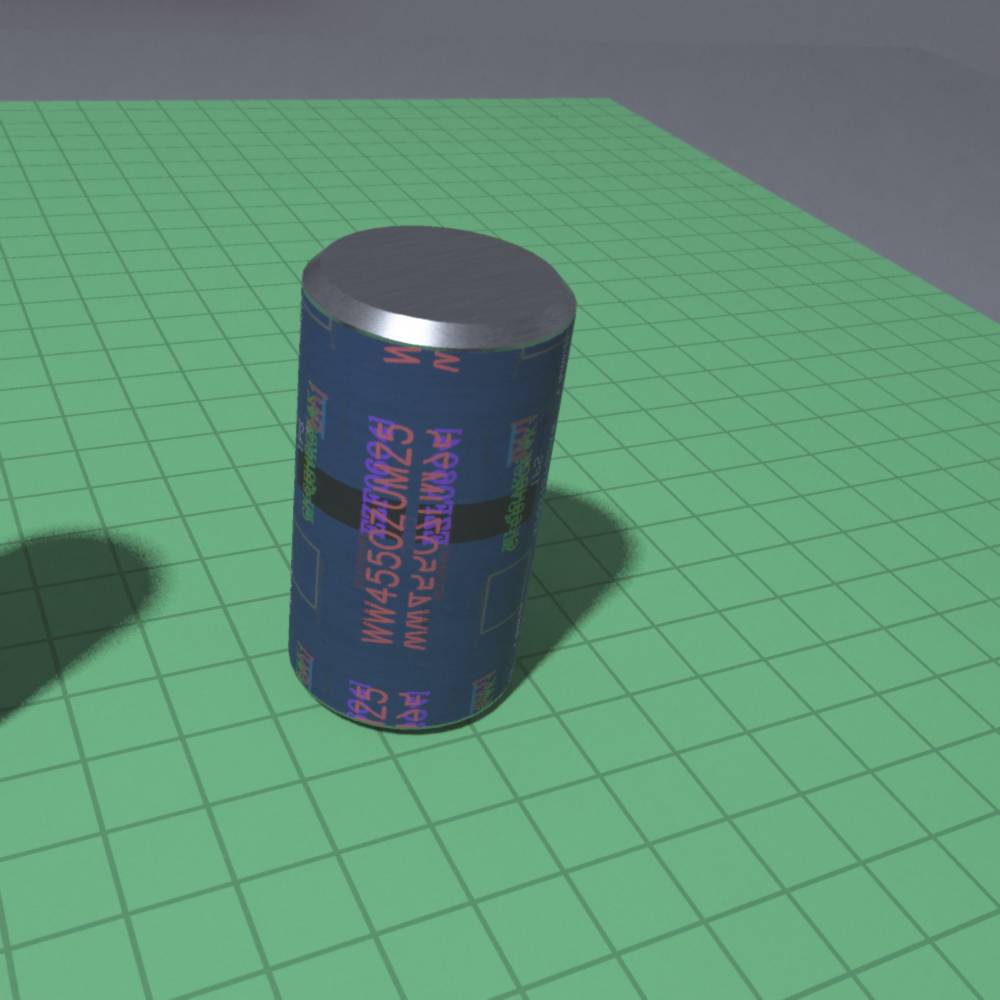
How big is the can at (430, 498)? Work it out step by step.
Real size ≈ 13.2 cm
Opposite edges: (421, 728), (441, 227)
Apparent size = √((441 − 421)² + (728 − 227)²) = 501 px
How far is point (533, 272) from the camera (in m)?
0.29
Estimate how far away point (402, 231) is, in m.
0.30
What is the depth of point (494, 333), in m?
0.26
